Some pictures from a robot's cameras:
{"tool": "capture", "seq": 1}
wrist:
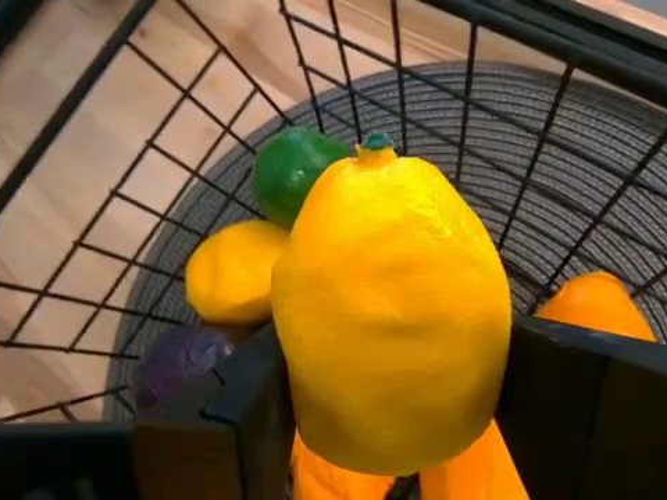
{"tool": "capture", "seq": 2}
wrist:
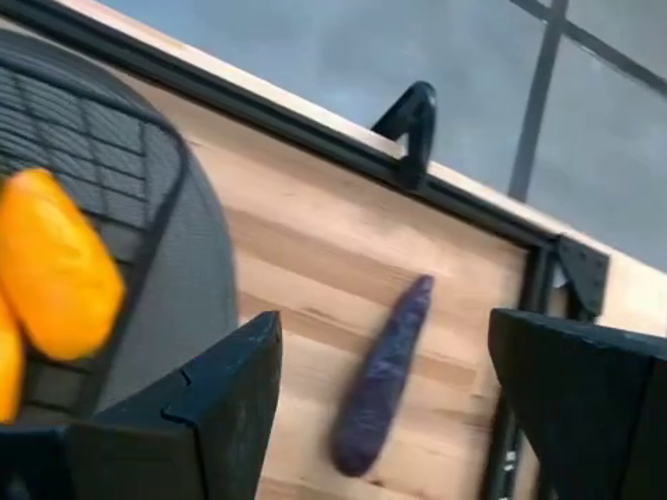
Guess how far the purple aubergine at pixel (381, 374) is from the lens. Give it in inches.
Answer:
13.0 inches.
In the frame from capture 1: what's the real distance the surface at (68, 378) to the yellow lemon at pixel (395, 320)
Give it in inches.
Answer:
11.1 inches.
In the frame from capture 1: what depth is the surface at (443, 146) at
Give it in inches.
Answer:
9.8 inches.
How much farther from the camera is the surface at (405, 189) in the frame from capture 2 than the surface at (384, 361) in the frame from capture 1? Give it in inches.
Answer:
12.3 inches.
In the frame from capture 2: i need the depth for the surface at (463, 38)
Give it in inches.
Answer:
62.1 inches.
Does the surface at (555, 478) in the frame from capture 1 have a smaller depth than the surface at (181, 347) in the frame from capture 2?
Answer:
Yes.
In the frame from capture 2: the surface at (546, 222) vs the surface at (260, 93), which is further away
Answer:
The surface at (546, 222).
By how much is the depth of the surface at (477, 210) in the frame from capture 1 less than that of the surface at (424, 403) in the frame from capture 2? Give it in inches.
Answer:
5.4 inches.
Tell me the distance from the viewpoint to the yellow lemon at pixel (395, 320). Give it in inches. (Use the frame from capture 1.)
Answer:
3.0 inches.
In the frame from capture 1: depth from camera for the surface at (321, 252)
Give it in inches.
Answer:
3.1 inches.
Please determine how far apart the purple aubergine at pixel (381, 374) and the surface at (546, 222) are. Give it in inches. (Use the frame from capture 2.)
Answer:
9.4 inches.
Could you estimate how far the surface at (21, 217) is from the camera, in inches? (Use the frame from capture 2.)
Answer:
10.2 inches.
